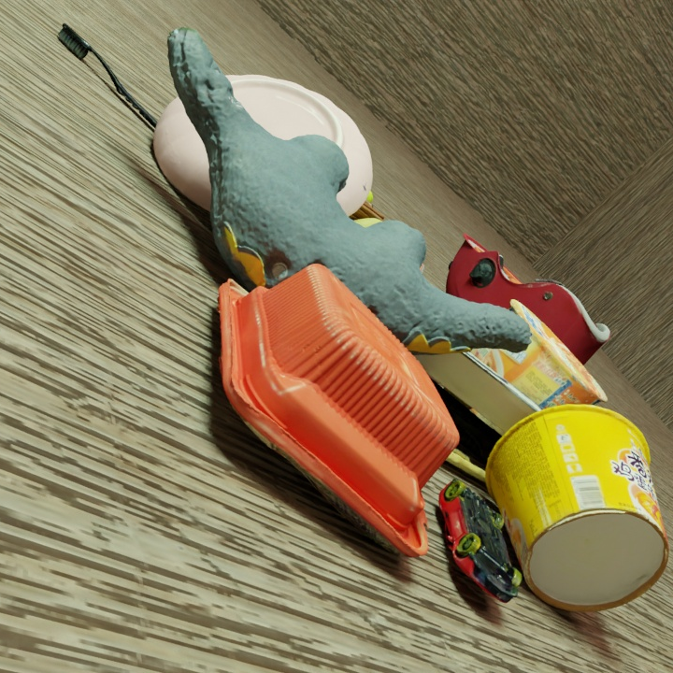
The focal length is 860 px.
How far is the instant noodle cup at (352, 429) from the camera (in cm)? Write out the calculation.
Opposite edges: (223, 283), (426, 484)
Physical size ≈ 17.9 cm
Size in the image = sqrt((426 - 223)^2 + (484 - 283)^2) = 286 px
Depth = focal length * physical size / size in the image = 860 * 17.9 / 286 = 53.8 cm
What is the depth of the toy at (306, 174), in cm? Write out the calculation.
Opposite edges: (173, 30), (512, 351)
Physical size ≈ 35.0 cm
Size in the image = sqrt((512 - 173)^2 + (351 - 30)^2) = 467 px
Depth = focal length * physical size / size in the image = 860 * 35.0 / 467 = 64.5 cm
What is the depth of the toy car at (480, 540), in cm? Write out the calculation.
Opposite edges: (457, 478), (501, 601)
Physical size ≈ 8.9 cm
Size in the image = sqrt((501 - 457)^2 + (601 - 478)^2) = 131 px
Depth = focal length * physical size / size in the image = 860 * 8.9 / 131 = 58.4 cm
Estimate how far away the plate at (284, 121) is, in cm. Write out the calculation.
Opposite edges: (153, 142), (370, 150)
Physical size ≈ 18.7 cm
Size in the image = sqrt((370 - 153)^2 + (150 - 142)^2) = 217 px
Depth = focal length * physical size / size in the image = 860 * 18.7 / 217 = 74.1 cm
